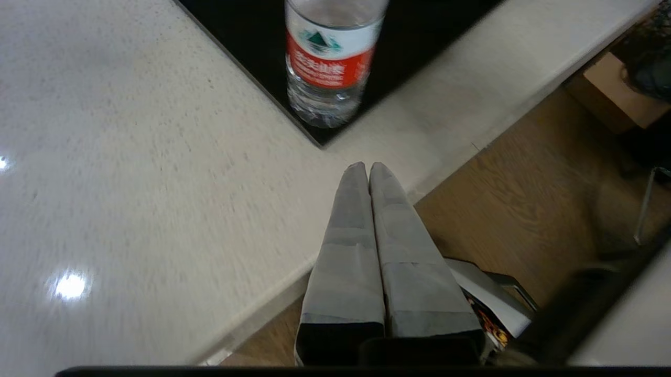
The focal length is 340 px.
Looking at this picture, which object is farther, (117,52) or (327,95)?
(117,52)

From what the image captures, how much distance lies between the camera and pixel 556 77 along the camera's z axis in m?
0.407

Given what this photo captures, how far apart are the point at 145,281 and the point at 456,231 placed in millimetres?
1107

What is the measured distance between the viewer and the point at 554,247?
124.9cm

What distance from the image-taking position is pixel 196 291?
28.2cm

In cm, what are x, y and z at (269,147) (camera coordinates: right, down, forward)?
(-6.4, -4.3, 33.5)

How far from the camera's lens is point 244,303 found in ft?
0.931

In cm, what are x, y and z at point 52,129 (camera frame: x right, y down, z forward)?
(-26.4, -5.8, 31.7)

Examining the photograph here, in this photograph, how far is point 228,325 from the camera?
10.91 inches

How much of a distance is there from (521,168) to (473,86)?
108.6 cm

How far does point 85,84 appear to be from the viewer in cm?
33.6

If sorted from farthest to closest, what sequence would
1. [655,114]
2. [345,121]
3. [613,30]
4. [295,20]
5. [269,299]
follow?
[655,114] > [613,30] > [345,121] > [269,299] > [295,20]

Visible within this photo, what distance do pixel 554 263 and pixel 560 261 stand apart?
24 millimetres

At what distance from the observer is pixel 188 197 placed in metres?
0.309

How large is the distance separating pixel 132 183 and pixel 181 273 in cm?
9.5

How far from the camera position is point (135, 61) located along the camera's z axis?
13.87 inches

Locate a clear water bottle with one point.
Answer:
(329, 58)

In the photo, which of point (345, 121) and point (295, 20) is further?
point (345, 121)
